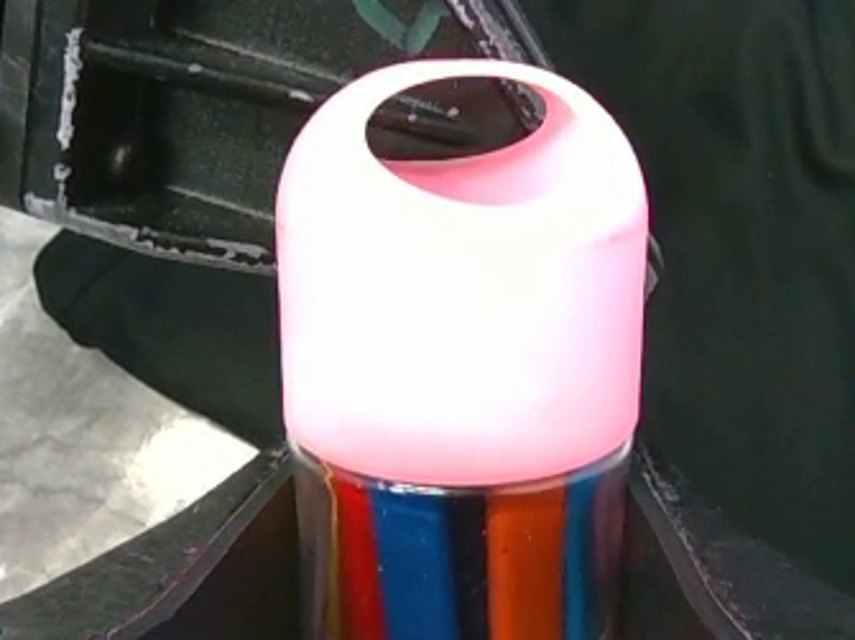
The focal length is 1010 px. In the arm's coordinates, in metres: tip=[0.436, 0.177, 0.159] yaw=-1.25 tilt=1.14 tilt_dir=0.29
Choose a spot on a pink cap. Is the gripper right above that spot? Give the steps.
Pink cap: at (460, 294)
Going straight down, the gripper lands at: (462, 458)
Error right in the picture ≈ 0.000 m
Error up in the picture ≈ 0.009 m
Picture right, in the arm's axes = (cos(yaw), sin(yaw)) = (cos(-1.25), sin(-1.25)) = (0.315, -0.949)
Picture up, in the arm's axes = (-sin(yaw), cos(yaw)) = (0.949, 0.315)
Move = error right × picture right + error up × picture up = 0.000 × (0.315, -0.949) + 0.009 × (0.949, 0.315) = (0.009, 0.003) m
Target = tip + move = (0.436, 0.177) + (0.009, 0.003) = (0.445, 0.180) m
Distance to move = √(0.009² + 0.003²) = 0.009 m
Lined up (within 0.02 m)? 0.009 < 0.02, so yes
